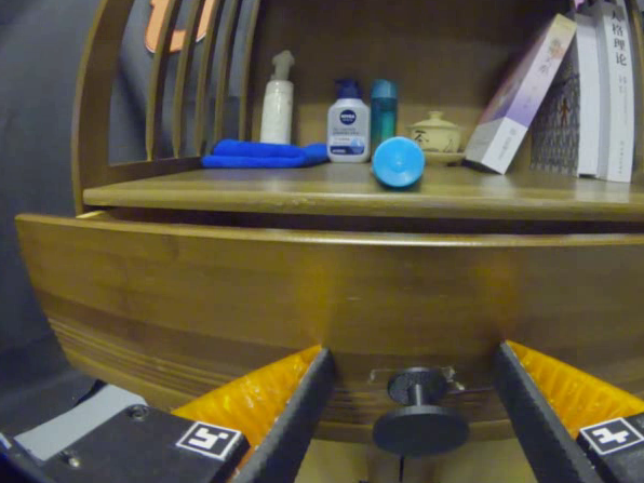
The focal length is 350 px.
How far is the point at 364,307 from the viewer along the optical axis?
0.142 m

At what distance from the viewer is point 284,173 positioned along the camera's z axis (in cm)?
32.8

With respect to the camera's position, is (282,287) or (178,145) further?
(178,145)

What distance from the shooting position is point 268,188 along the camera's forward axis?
221 mm

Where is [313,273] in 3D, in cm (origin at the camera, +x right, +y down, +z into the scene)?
(-0.4, 1.5, 14.1)

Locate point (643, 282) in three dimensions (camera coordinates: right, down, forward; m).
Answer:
(0.146, 0.027, 0.109)

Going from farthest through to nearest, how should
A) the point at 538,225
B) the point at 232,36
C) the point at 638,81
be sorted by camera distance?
1. the point at 232,36
2. the point at 638,81
3. the point at 538,225

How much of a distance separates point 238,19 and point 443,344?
1.765 feet

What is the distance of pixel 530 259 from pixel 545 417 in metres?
0.073

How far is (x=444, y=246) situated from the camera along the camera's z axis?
12.5cm

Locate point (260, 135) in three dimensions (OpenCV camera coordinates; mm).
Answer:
(-98, -176, 493)

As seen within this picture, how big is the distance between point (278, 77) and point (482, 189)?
41.2cm

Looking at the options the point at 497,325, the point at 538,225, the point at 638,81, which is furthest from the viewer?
the point at 638,81

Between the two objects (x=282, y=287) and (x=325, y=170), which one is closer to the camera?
(x=282, y=287)

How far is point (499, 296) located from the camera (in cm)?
12.8

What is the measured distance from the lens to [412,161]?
0.193 meters

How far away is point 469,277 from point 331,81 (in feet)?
1.543

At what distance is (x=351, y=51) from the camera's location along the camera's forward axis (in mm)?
463

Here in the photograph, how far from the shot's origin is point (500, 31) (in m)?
0.390

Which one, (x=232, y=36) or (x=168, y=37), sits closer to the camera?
(x=168, y=37)

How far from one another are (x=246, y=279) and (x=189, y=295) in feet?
0.121

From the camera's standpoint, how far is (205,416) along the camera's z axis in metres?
0.095

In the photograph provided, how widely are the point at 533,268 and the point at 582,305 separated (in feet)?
0.122
